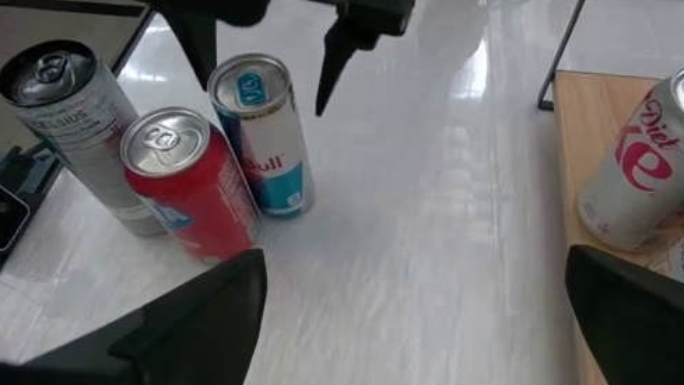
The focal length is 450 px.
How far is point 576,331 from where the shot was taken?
28.6cm

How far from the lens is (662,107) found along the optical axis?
22.4 centimetres

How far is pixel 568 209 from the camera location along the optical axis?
1.074ft

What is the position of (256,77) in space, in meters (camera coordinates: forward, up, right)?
(0.288, 0.071, -0.053)

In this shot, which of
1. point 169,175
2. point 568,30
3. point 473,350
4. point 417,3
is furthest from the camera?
point 417,3

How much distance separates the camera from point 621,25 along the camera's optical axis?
50.1cm

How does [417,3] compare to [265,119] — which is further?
[417,3]

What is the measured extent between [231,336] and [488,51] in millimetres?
478

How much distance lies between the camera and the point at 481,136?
42.6cm

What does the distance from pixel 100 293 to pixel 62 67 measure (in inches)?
6.98

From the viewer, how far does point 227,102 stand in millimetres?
280

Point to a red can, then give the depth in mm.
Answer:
[189, 182], 272 mm

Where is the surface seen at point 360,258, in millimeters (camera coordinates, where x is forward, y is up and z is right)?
(365, -53, 15)

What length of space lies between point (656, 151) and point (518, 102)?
0.742 feet

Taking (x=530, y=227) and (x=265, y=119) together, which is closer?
(x=265, y=119)

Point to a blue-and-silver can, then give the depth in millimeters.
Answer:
[260, 136], 294 millimeters

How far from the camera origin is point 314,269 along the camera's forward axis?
0.363 metres

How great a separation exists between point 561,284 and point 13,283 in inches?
16.94

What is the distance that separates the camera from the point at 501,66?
476mm
